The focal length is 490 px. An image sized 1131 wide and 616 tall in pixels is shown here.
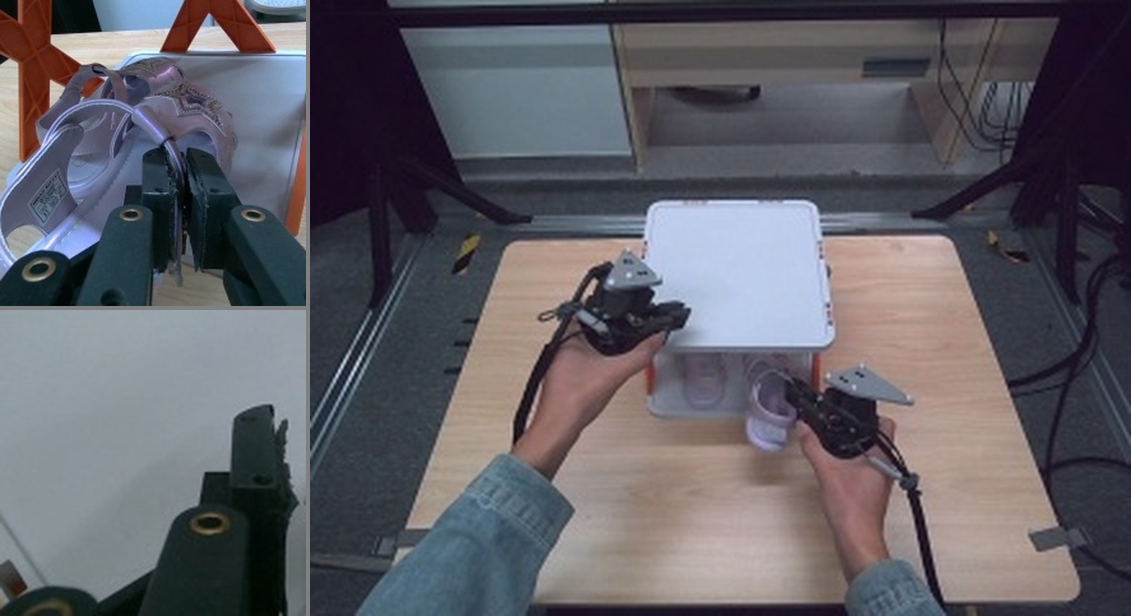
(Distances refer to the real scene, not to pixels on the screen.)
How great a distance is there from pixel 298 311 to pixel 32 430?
9.5 centimetres

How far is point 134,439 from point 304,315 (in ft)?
0.241

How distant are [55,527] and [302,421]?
0.071m

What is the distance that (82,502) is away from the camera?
0.448 feet

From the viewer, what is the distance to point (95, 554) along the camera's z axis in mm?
128

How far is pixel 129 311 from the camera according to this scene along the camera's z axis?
175 mm

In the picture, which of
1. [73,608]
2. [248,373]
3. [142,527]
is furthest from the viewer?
[248,373]

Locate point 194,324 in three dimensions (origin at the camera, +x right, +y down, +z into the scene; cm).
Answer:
(1.4, -4.8, 16.6)

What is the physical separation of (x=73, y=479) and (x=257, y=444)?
2.74 inches

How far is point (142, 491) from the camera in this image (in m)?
0.135

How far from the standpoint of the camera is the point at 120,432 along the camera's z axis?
0.481 feet

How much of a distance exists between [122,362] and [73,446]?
0.111 feet

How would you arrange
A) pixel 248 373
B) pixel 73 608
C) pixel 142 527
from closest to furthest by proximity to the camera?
pixel 73 608
pixel 142 527
pixel 248 373

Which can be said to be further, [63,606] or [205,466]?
[205,466]

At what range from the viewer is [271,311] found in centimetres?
16.3

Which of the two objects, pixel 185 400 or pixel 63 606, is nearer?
pixel 63 606

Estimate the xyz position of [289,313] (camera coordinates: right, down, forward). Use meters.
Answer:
(0.047, -0.052, 0.161)

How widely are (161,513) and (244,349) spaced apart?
63mm

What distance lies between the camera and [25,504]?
14.0 centimetres

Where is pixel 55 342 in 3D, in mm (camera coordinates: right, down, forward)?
(-33, -41, 172)

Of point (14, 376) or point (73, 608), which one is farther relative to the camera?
point (14, 376)

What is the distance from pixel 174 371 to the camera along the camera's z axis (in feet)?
0.512

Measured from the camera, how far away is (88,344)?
169 mm
